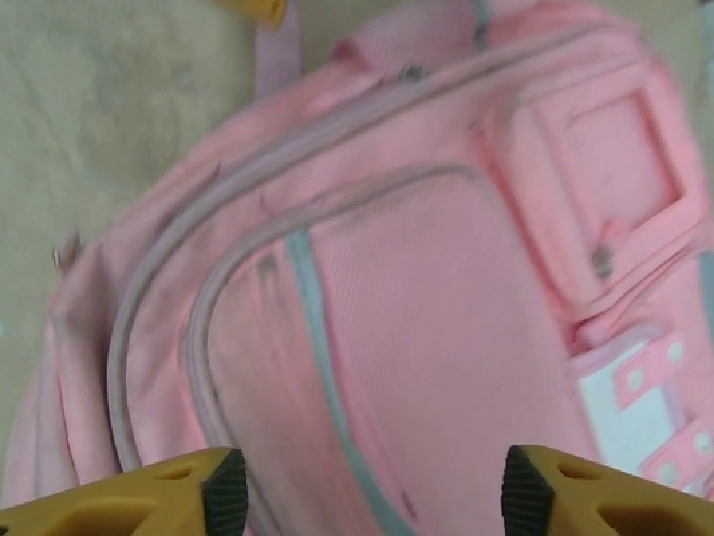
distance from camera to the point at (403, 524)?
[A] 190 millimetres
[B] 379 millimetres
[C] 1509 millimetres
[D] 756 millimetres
[A]

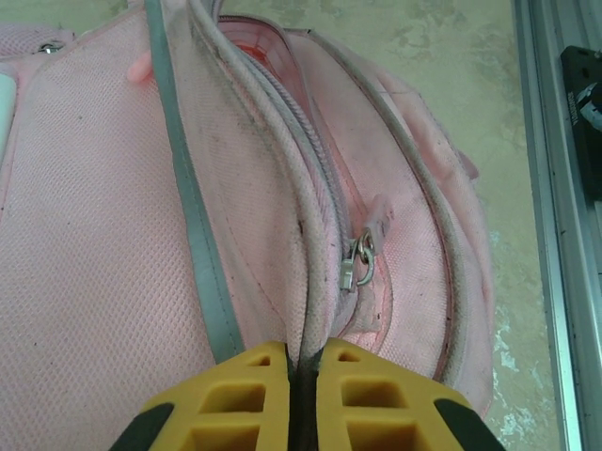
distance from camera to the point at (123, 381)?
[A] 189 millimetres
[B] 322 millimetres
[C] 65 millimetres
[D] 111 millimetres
[D]

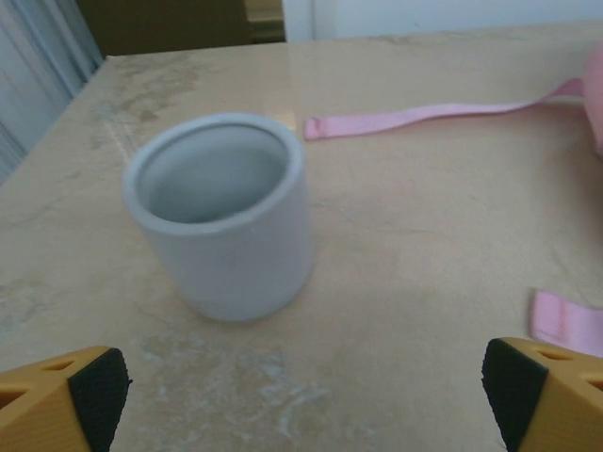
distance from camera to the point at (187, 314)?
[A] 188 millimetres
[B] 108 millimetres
[A]

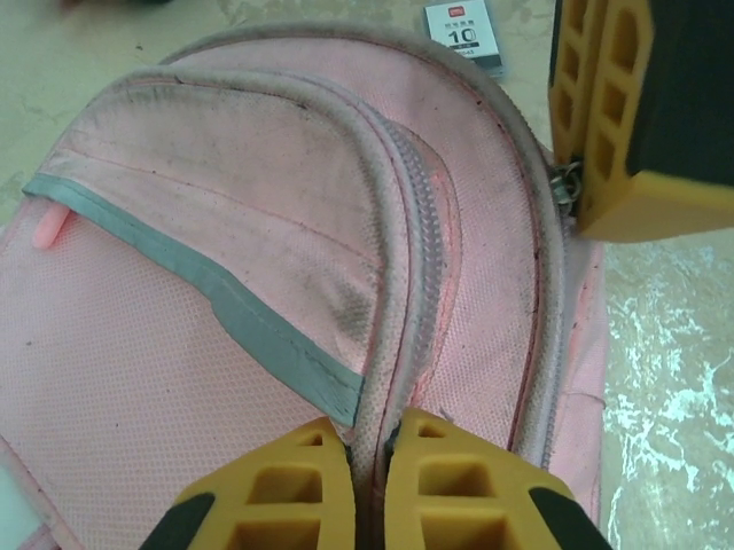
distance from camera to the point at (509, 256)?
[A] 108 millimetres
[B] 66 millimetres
[A]

